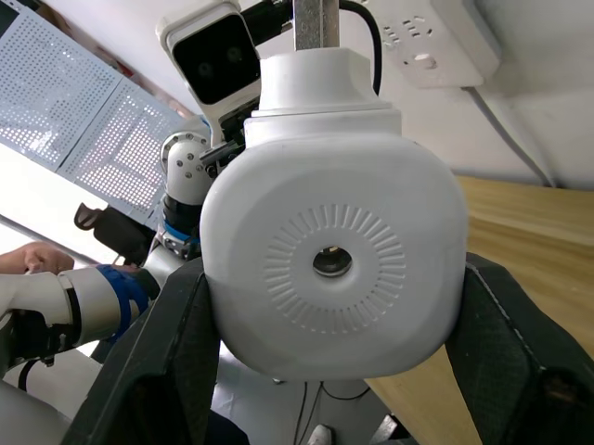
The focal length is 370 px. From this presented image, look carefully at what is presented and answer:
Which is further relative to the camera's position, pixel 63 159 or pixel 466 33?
pixel 63 159

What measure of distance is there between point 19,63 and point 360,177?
138.3 centimetres

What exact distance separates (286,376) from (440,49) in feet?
0.930

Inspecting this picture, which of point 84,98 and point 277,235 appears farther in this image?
point 84,98

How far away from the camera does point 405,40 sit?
0.294 meters

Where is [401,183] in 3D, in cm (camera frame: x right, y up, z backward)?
(2.0, 0.8, -7.1)

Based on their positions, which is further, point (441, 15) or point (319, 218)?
point (441, 15)

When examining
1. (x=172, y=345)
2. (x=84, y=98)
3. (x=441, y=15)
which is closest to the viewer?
(x=172, y=345)

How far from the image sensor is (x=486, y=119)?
1.207 ft

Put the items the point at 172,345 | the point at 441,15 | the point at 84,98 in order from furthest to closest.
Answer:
1. the point at 84,98
2. the point at 441,15
3. the point at 172,345

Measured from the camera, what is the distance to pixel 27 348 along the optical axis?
0.876 feet

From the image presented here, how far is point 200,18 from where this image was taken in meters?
0.183

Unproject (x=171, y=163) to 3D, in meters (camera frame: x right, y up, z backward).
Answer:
(-0.108, 0.048, -0.296)

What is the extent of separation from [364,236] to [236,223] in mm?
26

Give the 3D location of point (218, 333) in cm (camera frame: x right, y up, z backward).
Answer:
(-1.9, -2.6, -8.3)

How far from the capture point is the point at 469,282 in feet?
0.262

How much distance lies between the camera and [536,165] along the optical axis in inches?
15.56

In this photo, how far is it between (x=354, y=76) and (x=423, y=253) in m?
0.041

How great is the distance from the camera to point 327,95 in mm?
76

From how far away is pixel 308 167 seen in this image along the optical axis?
2.79 inches

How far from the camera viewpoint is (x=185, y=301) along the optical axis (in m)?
0.072

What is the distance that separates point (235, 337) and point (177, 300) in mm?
17

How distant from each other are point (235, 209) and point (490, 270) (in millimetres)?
57
